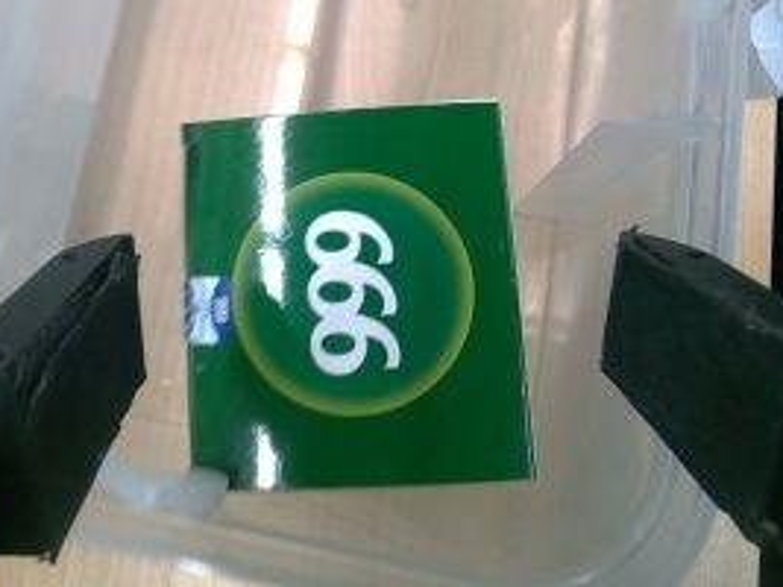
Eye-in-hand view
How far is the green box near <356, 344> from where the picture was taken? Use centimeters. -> 13.8 cm
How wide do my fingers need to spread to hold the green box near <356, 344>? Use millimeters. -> 72 mm
